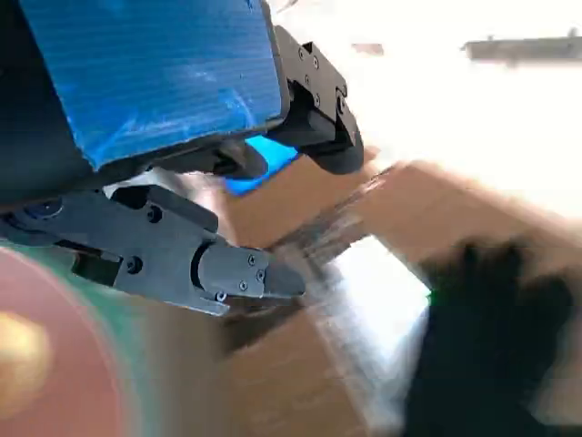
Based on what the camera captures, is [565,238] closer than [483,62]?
Yes

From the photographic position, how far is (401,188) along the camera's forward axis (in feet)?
8.473

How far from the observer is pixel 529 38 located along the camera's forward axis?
251.8 cm

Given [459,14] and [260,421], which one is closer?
[260,421]

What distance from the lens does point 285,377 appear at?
2063 millimetres

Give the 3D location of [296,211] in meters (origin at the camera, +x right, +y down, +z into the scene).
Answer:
(0.052, -0.068, 2.646)

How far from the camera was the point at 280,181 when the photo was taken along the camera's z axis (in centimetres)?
270.3

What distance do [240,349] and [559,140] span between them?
253.4 centimetres

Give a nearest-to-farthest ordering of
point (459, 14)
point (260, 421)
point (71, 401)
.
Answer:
point (71, 401)
point (260, 421)
point (459, 14)

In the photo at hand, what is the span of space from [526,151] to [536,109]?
384mm

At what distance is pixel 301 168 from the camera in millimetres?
2706

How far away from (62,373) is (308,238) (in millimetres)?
2346

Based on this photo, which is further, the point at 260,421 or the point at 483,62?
the point at 483,62

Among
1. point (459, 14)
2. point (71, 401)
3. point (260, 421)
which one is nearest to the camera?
point (71, 401)

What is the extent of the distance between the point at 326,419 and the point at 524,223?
1.635 meters

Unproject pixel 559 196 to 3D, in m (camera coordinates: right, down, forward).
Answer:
(1.686, -0.154, 2.204)

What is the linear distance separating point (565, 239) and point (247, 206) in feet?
6.610

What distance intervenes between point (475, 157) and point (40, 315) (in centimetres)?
277.0

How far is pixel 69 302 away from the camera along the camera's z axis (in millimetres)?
278

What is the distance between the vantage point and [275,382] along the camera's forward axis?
81.36 inches

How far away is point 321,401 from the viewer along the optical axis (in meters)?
1.934

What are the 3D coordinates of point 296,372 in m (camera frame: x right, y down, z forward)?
(0.036, 0.880, 2.061)

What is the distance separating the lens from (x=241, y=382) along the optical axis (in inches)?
83.82
